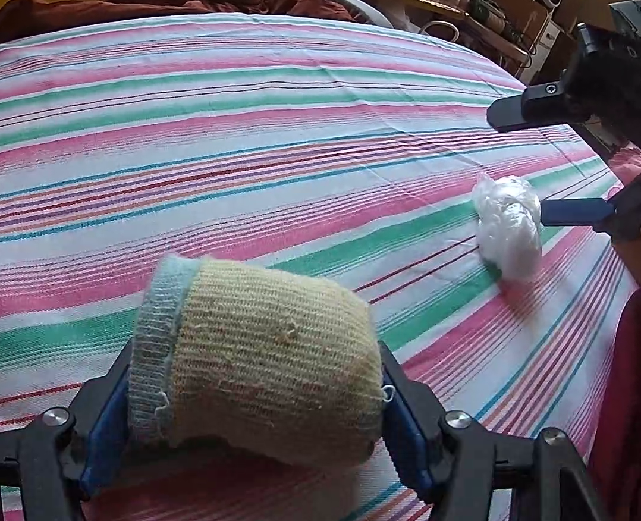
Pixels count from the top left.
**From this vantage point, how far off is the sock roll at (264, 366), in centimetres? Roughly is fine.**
8 centimetres

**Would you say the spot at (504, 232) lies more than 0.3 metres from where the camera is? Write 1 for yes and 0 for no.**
0

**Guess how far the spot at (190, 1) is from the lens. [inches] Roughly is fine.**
15 inches

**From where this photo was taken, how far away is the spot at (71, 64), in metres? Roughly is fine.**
0.21 metres

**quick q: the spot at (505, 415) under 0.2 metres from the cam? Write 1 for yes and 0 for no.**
1

